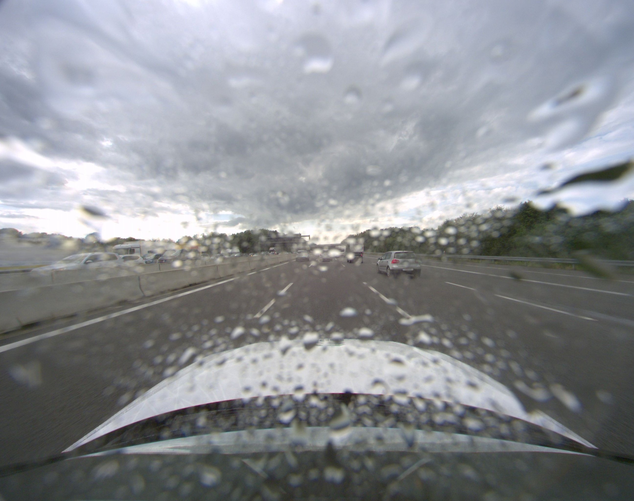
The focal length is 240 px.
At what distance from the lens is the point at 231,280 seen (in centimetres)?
1298

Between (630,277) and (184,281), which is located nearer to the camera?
(184,281)

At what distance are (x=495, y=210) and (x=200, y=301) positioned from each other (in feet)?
154

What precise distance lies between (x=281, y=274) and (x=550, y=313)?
512 inches

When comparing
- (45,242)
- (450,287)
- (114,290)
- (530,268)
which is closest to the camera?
(114,290)

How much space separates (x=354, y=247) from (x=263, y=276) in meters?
41.0

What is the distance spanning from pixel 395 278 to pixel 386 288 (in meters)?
2.80

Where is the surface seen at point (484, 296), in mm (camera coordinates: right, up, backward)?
(5207, -1480, -7557)

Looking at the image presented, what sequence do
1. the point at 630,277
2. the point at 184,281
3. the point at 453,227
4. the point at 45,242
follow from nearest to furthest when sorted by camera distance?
the point at 184,281 → the point at 630,277 → the point at 45,242 → the point at 453,227

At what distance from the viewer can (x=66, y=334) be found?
474 cm

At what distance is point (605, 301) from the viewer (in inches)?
263

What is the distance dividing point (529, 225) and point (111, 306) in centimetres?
4464

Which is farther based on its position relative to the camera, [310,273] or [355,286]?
[310,273]

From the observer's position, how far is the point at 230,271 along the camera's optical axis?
52.8 feet

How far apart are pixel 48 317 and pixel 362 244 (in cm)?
5119

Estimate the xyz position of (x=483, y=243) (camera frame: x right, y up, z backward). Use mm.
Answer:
(26893, 956, -39365)

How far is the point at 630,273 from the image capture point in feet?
45.5

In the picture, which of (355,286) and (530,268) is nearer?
(355,286)

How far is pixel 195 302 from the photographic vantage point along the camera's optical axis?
7170 mm

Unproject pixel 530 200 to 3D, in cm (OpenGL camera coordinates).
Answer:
(3207, 731, -3634)

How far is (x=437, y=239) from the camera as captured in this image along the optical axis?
51.8 m

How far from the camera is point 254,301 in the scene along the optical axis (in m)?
7.30

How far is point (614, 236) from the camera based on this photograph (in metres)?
24.5
